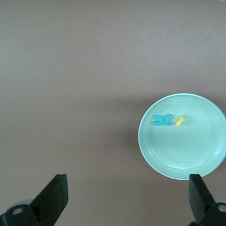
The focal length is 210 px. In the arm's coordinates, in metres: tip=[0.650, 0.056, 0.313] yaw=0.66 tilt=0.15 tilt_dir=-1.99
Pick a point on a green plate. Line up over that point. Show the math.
Green plate: at (204, 157)
Where the gripper would land: (155, 107)
Offset right in the picture ≈ 0.109 m
Offset up in the picture ≈ -0.116 m
Picture right, in the arm's axes = (cos(yaw), sin(yaw)) = (cos(0.66), sin(0.66)) = (0.790, 0.613)
Picture up, in the arm's axes = (-sin(yaw), cos(yaw)) = (-0.613, 0.790)
Move = offset right × picture right + offset up × picture up = 0.109 × (0.790, 0.613) + (-0.116) × (-0.613, 0.790) = (0.157, -0.025) m
New position = tip + move = (0.650, 0.056) + (0.157, -0.025) = (0.807, 0.031) m
Length of the move = √(0.157² + (-0.025)²) = 0.159 m
Lined up to begin with (within 0.02 m)? 0.159 ≥ 0.02, so no
